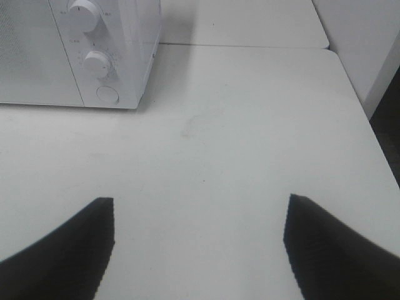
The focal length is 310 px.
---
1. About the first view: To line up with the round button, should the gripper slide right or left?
Left
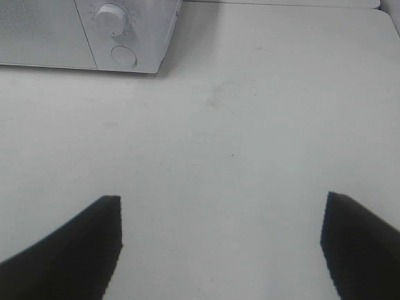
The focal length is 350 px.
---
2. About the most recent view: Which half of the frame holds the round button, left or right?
Left
